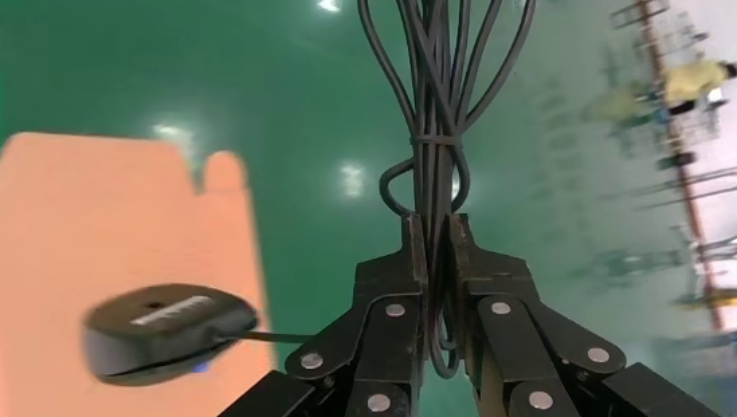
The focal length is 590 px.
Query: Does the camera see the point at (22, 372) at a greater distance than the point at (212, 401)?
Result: no
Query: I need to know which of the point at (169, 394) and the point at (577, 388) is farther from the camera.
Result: point at (169, 394)
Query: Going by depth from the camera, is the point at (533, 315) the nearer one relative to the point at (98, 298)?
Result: yes
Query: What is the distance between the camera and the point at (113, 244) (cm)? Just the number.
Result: 44.5
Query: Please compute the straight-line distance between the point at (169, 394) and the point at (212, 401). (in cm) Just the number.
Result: 3.9
